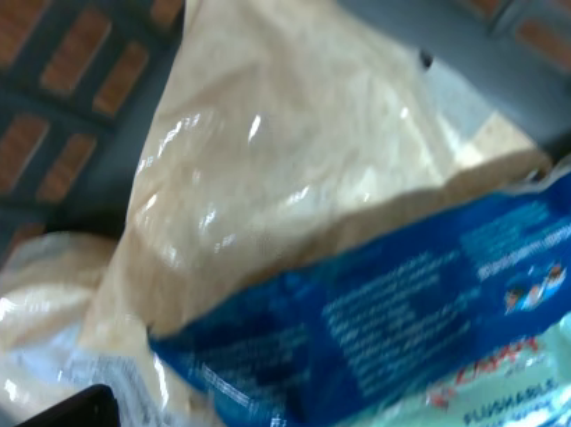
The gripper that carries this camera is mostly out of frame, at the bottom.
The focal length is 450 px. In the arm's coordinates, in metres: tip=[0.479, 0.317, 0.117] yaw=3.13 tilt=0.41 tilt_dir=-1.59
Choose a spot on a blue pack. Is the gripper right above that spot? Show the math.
Blue pack: pixel (334, 338)
Spot straight below the gripper: (334, 359)
Gap right in the picture ≈ 0.000 m
Gap up in the picture ≈ 0.006 m
Picture right, in the arm's axes = (cos(yaw), sin(yaw)) = (cos(3.13), sin(3.13)) = (-1.000, 0.012)
Picture up, in the arm's axes = (-sin(yaw), cos(yaw)) = (-0.012, -1.000)
Move = gap right · picture right + gap up · picture up = 0.000 · (-1.000, 0.012) + 0.006 · (-0.012, -1.000) = (0.000, -0.006) m
Target = tip + move = (0.479, 0.317) + (0.000, -0.006) = (0.479, 0.311) m
Distance to move = √(0.000² + (-0.006)²) = 0.006 m
Lined up (within 0.02 m)? 0.006 < 0.02, so yes
